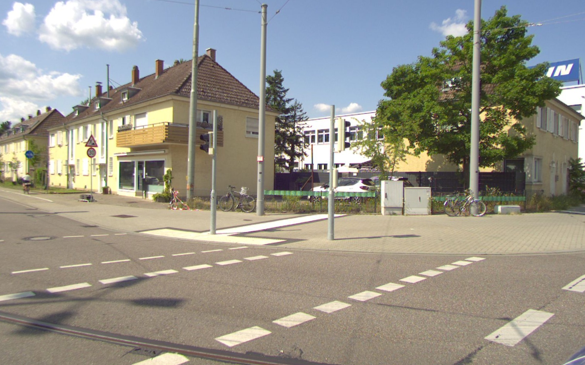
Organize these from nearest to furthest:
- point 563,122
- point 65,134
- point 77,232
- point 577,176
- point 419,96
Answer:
point 77,232, point 419,96, point 563,122, point 577,176, point 65,134

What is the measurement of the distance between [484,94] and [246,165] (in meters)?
15.2

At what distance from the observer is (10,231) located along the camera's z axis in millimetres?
10448

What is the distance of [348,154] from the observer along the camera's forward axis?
5670cm

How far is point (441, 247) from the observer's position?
31.1ft

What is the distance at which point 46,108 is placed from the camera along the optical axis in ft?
177

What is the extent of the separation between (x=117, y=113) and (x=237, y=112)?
31.9ft

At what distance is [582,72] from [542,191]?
87.0 feet

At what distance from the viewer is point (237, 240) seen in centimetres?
985

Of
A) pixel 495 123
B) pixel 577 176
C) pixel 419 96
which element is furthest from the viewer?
pixel 577 176

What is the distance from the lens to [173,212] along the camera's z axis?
16.1 meters

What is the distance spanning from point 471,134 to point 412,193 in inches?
186

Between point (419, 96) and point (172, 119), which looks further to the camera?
point (172, 119)

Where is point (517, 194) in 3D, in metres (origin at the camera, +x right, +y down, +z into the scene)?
(10.46, 0.53, 18.97)

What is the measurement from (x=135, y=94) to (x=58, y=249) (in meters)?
24.1

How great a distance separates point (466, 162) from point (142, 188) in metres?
19.3

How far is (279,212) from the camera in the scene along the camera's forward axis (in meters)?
16.4

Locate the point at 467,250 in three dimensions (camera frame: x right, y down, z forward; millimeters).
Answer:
(3939, 1497, 9124)

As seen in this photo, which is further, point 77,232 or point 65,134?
point 65,134

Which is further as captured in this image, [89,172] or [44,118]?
[44,118]

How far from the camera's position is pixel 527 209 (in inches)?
717

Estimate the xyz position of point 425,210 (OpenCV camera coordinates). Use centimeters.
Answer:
(549, 110, 1654)

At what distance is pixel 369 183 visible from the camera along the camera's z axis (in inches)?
814
